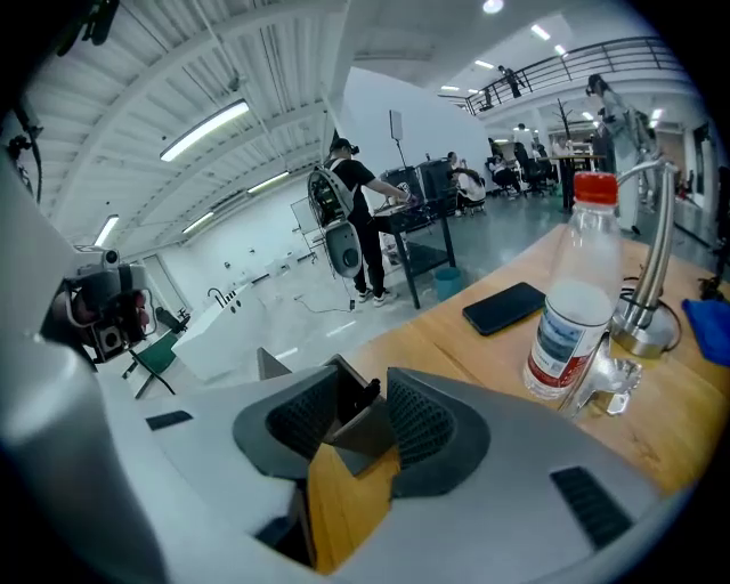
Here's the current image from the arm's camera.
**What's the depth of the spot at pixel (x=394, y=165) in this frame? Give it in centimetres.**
~235.4 cm.

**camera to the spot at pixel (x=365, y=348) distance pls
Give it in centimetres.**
~31.9 cm.

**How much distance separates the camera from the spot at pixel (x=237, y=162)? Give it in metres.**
~2.554 m.

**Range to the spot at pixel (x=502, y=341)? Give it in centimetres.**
~21.3 cm.

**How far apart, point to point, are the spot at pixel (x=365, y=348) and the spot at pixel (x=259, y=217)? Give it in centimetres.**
~487.9 cm.

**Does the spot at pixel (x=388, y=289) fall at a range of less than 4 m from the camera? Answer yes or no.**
Yes.

